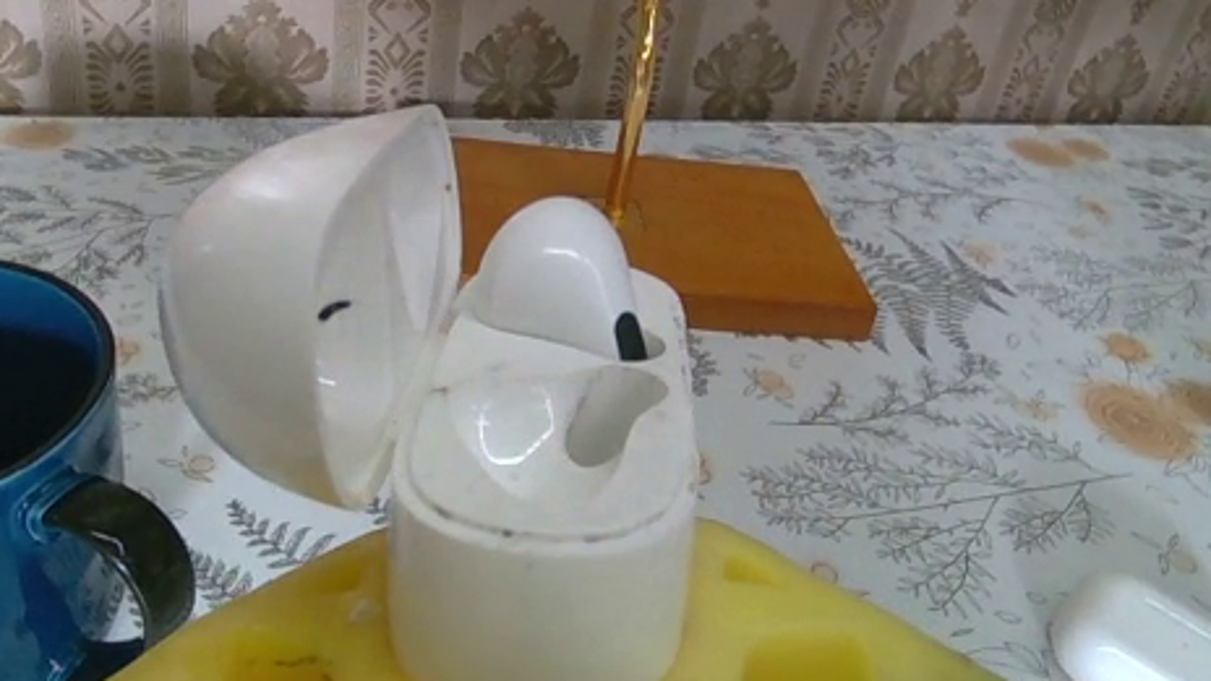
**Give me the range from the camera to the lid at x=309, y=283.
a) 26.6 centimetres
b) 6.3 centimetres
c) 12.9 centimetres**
b

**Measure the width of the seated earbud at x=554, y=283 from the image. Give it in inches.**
0.5 inches

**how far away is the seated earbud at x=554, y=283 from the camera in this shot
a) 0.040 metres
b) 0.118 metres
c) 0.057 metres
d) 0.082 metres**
d

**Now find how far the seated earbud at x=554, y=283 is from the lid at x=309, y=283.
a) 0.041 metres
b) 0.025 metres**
b

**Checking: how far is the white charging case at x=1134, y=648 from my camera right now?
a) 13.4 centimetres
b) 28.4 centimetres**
b

